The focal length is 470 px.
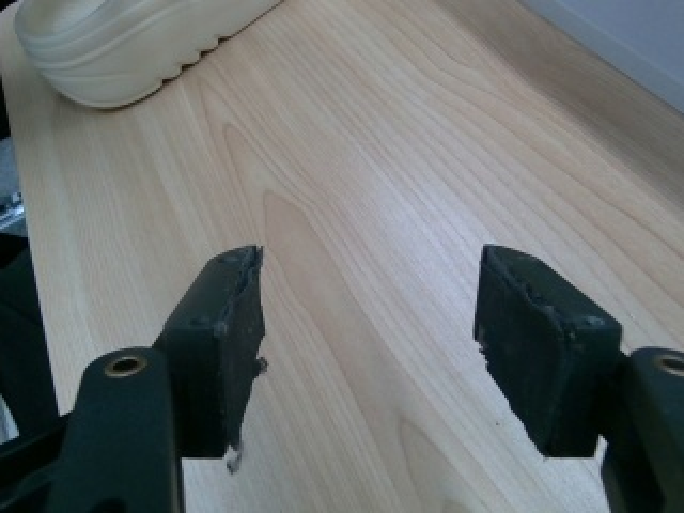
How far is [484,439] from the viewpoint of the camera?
0.165m

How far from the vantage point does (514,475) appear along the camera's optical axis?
0.158m

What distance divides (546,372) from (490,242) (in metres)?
0.131

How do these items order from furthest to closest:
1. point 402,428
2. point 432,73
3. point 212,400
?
point 432,73, point 402,428, point 212,400

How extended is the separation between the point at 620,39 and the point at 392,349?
19.0 cm

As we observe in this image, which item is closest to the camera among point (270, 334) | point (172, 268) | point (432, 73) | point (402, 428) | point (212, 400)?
point (212, 400)

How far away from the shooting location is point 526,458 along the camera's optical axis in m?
0.160

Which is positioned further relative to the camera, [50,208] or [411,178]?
[50,208]

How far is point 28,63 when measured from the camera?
0.336 meters

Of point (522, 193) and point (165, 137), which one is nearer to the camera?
point (522, 193)

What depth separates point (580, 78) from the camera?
236mm

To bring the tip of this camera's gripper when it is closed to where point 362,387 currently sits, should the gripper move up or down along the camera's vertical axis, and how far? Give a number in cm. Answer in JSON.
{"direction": "down", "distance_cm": 4.5}

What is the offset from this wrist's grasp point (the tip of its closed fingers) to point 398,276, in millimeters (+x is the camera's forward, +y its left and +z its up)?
(89, -18, -2)

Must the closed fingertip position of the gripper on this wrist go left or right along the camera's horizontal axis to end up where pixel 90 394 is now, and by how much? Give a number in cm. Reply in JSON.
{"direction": "left", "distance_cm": 4.1}

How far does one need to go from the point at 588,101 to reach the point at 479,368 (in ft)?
0.479

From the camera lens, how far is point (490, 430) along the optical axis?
166 millimetres

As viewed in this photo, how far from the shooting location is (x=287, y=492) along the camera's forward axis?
16.7cm

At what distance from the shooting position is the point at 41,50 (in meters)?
0.264

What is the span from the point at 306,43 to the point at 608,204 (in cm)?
19.5

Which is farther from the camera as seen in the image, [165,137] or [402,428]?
[165,137]

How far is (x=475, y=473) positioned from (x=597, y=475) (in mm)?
39

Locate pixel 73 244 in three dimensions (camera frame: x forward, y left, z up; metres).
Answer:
(0.243, 0.143, 0.006)

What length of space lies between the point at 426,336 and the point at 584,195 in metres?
0.095

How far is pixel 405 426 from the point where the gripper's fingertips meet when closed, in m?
0.083

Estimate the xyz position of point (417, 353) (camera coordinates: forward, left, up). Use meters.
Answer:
(0.183, -0.030, -0.038)

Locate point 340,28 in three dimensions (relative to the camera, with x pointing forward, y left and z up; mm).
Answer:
(289, 1, 142)

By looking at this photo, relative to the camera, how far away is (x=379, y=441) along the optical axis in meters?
0.171
